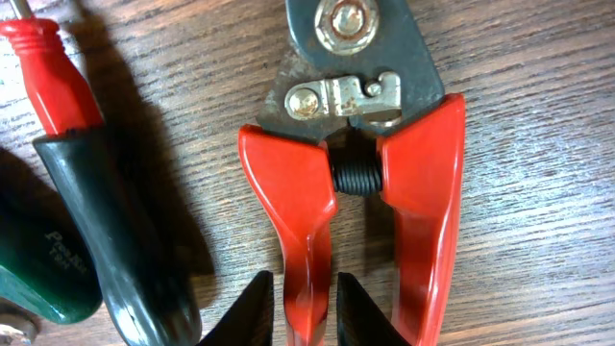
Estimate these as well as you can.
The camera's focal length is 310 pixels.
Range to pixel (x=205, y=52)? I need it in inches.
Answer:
2.9 in
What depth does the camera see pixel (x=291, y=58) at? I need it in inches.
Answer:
2.6 in
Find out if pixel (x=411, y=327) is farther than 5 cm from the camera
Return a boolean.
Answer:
true
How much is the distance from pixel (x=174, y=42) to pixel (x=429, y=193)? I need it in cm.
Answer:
6.9 cm
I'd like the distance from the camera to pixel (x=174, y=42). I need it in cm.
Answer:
7.3 cm
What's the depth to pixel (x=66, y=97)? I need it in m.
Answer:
0.069 m
